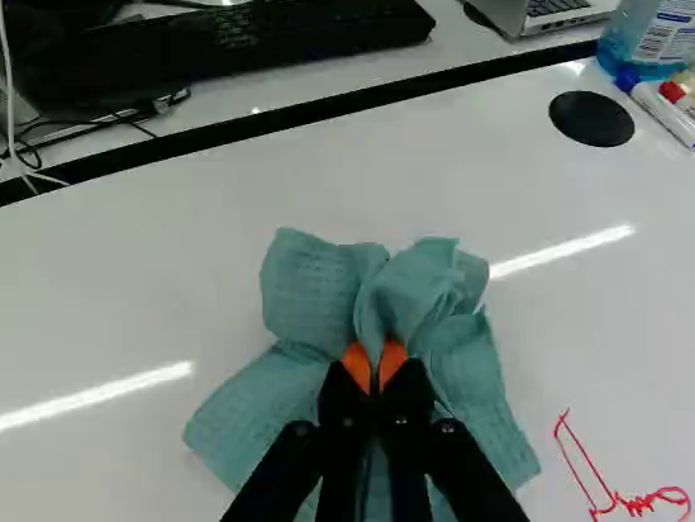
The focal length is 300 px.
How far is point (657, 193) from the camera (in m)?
0.280
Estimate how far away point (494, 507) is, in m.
0.094
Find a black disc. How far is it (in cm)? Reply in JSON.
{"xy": [591, 118], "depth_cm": 32.0}
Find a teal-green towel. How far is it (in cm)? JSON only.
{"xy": [308, 289], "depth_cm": 17.0}
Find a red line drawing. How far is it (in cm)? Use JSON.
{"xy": [614, 498], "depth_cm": 18.2}
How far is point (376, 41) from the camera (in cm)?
34.9
